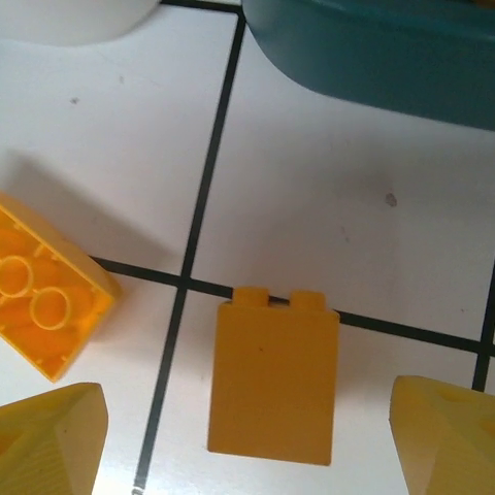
If the camera wanted to lean toward the white bin at (62, 15), which way would it lean, left or right?
Left

Which way does the orange brick at (273, 382) slide in the picture if it's pulled toward the white tiles at (350, 195), right or left?
Right

For the dark teal bin at (413, 58) to come late in a sideways sweep across the picture, which side should the sweep start on, right or left?
Left

With y growing downward, would a filter keeping objects whose y is smaller than the y of the white tiles at (350, 195) keep the orange brick at (273, 382)?
No

